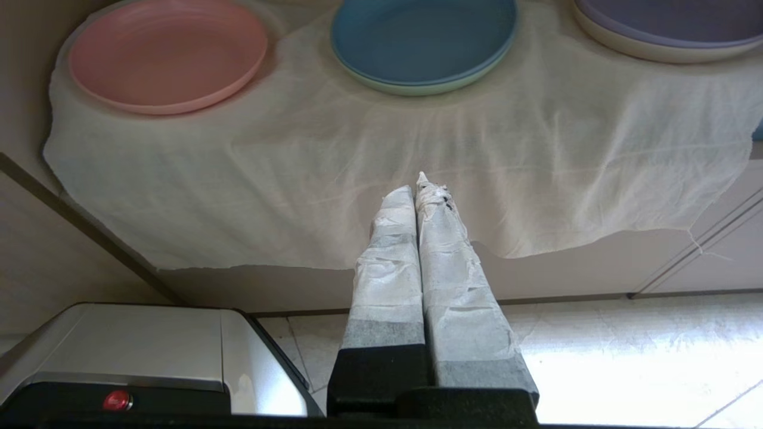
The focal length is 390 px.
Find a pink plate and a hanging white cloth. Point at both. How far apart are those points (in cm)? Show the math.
Pink plate: at (168, 55), depth ≈ 43.3 cm
Hanging white cloth: at (417, 155), depth ≈ 38.5 cm
Gap across the image ≈ 30.5 cm
Depth gap = 43.3 − 38.5 = 4.8 cm
Distance = √(gap across the image² + depth gap²) = √(30.5² + 4.8²) = 30.9 cm
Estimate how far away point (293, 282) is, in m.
0.61
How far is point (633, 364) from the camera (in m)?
0.67
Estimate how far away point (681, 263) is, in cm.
61.9
